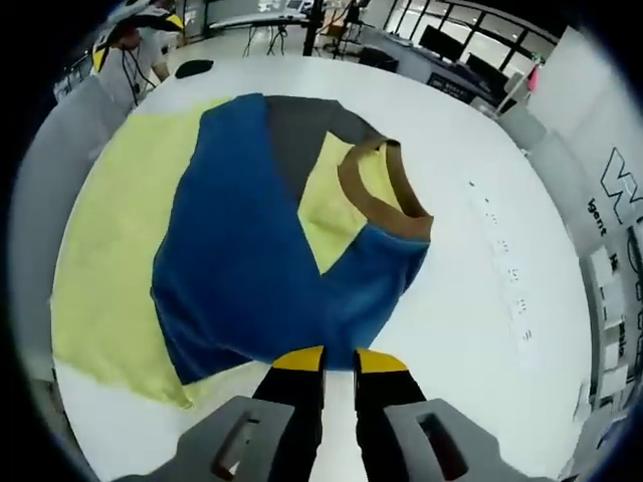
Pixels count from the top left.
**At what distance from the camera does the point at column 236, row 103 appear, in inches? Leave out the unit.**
8.0

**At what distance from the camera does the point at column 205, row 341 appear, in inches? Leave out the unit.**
4.1

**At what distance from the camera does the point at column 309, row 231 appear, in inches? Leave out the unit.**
6.2

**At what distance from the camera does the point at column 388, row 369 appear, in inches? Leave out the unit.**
3.3

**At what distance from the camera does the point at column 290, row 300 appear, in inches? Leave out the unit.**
4.9

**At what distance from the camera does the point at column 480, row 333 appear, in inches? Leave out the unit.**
6.4

